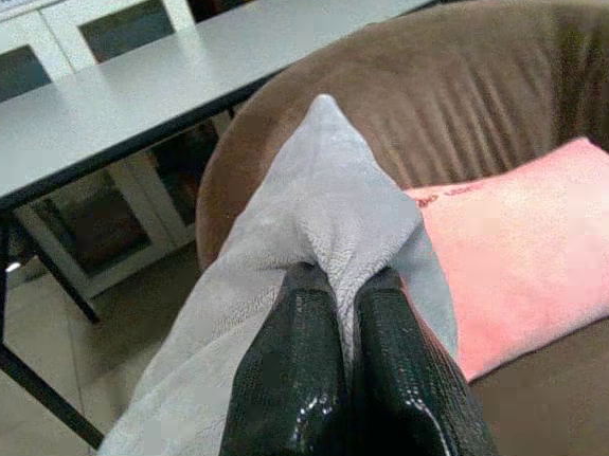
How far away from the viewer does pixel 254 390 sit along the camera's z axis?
60 millimetres

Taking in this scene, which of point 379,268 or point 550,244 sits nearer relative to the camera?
point 379,268

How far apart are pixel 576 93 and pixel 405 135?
27.7cm

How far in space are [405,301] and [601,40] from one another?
76.7 centimetres

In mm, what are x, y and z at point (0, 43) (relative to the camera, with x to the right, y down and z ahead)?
(-750, -455, 1069)

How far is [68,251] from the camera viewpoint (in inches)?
50.35

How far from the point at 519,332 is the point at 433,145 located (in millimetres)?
294

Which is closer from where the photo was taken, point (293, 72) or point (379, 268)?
point (379, 268)

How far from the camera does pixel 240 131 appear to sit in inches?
22.96

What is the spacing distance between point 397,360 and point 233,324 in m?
0.07

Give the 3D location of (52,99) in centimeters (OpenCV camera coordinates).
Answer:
(-51.7, -26.3, 88.6)

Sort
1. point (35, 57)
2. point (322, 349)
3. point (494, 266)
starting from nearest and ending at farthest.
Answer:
point (322, 349)
point (494, 266)
point (35, 57)

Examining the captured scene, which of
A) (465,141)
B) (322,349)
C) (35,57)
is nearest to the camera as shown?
(322,349)

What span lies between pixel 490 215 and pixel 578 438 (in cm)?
26.4

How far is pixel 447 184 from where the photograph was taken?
2.131ft

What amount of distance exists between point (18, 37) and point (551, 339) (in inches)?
50.86

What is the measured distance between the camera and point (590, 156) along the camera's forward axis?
63.9 centimetres

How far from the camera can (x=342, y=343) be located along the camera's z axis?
71 mm

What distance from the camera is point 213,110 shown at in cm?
66.2

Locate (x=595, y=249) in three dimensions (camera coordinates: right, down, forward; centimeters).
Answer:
(34.3, 2.5, 51.4)

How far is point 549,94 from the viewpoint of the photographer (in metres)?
0.67

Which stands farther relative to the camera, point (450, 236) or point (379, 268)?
point (450, 236)

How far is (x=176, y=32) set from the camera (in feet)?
3.73
